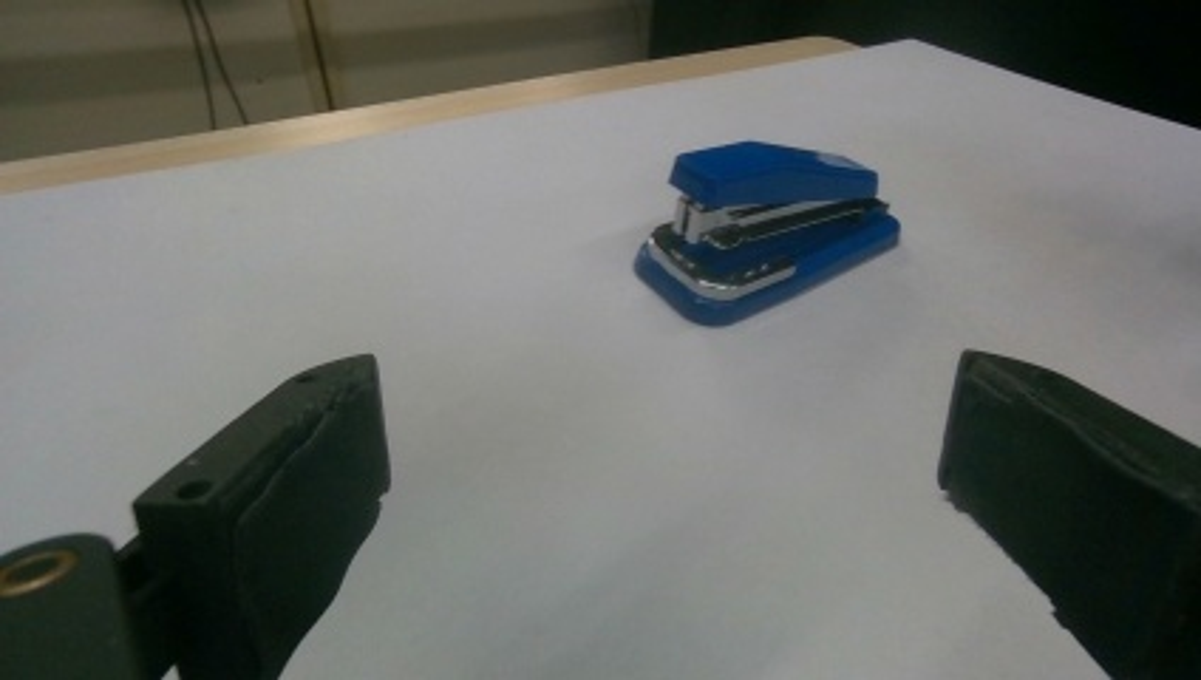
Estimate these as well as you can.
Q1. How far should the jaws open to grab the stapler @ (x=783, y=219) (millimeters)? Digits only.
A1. 70

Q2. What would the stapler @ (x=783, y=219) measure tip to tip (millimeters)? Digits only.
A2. 116

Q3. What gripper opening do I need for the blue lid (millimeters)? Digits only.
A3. 23

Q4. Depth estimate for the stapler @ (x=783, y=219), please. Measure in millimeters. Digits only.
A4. 268

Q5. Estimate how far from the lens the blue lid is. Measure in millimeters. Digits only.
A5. 234

